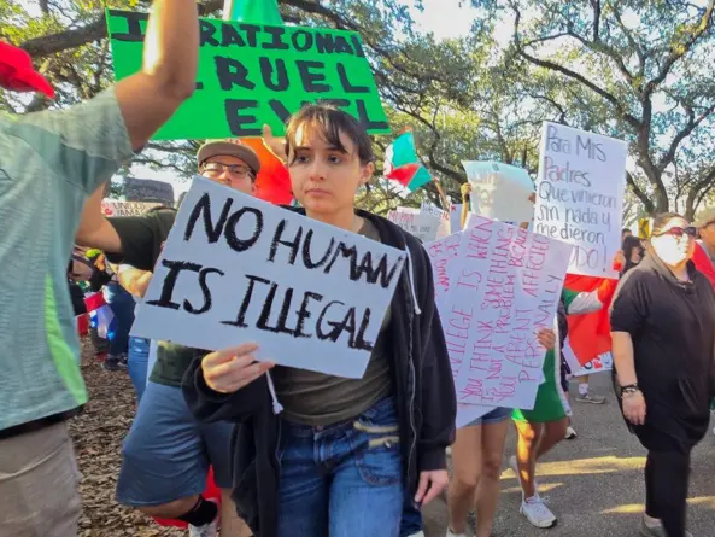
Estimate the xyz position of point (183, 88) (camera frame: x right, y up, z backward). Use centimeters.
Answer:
(-40, 41, -130)

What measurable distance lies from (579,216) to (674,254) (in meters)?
0.81

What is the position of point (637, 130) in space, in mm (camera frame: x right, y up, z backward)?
(7190, 3534, -14486)

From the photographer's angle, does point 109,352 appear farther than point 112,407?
Yes

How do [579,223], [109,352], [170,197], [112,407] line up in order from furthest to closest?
1. [170,197]
2. [109,352]
3. [112,407]
4. [579,223]

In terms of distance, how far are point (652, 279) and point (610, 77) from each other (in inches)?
550

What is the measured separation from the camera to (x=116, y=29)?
2.89 metres

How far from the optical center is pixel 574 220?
12.0ft

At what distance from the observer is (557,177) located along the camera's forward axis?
12.1 feet

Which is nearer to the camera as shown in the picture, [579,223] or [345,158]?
[345,158]

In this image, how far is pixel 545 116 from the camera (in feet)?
57.5

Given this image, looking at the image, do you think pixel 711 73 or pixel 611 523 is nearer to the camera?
pixel 611 523

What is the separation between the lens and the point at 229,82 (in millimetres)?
3081

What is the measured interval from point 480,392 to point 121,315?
605cm

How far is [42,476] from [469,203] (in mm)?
3581

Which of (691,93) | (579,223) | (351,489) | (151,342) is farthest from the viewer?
(691,93)

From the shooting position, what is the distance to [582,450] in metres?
4.63

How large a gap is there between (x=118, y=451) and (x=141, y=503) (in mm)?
2624

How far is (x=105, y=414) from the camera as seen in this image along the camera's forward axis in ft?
19.4

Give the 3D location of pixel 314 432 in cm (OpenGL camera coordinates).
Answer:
(-13, -50, -174)

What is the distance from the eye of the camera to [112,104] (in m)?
1.28

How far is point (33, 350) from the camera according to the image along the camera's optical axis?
48.0 inches

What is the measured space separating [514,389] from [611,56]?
43.9 ft
